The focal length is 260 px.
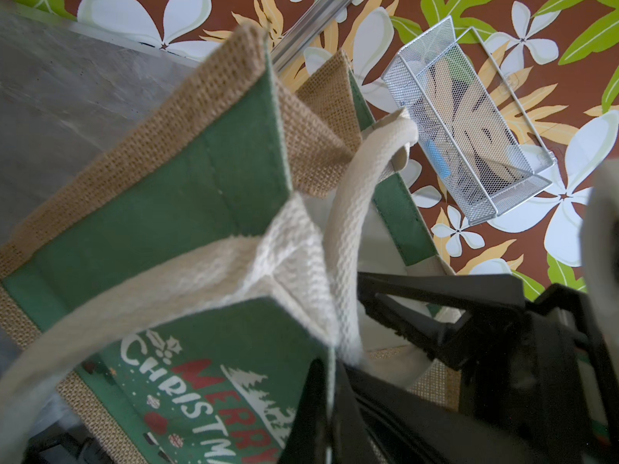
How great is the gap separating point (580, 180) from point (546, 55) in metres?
0.20

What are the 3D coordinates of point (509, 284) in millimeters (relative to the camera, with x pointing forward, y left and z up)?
(117, -95, -23)

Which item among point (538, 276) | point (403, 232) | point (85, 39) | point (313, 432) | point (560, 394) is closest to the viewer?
point (313, 432)

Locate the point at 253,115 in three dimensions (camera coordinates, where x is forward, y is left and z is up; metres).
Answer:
(0.066, 0.014, 0.027)

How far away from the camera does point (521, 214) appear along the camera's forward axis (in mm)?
450

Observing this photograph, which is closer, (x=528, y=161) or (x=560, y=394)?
(x=560, y=394)

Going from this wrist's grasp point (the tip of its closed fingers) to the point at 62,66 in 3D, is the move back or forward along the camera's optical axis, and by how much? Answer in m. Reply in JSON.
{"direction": "forward", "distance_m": 0.196}

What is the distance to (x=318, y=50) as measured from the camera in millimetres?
559

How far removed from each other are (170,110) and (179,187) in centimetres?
2.1

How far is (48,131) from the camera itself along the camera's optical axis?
259 millimetres

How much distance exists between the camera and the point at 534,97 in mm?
403

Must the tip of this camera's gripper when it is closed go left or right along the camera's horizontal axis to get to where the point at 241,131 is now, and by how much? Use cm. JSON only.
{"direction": "left", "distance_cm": 2.3}

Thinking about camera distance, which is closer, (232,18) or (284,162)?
(284,162)

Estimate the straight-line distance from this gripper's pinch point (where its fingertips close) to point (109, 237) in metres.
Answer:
0.09

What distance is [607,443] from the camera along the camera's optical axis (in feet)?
0.26

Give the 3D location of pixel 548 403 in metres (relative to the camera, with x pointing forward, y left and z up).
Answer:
(0.083, -0.081, -0.054)

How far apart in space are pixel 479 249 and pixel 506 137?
0.650 feet

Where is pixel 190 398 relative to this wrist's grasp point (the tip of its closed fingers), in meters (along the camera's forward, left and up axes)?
(0.030, 0.061, -0.024)

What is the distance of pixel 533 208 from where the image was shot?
43.8cm

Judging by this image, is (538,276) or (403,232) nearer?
(403,232)

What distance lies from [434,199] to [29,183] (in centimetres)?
56.9

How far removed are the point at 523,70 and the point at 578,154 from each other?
155 millimetres

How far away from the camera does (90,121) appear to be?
11.52 inches

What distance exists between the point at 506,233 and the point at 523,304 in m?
0.46

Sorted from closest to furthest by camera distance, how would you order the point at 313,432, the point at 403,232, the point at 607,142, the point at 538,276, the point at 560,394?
the point at 313,432, the point at 560,394, the point at 403,232, the point at 607,142, the point at 538,276

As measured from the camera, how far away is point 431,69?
1.524 feet

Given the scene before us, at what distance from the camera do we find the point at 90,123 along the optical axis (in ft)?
0.96
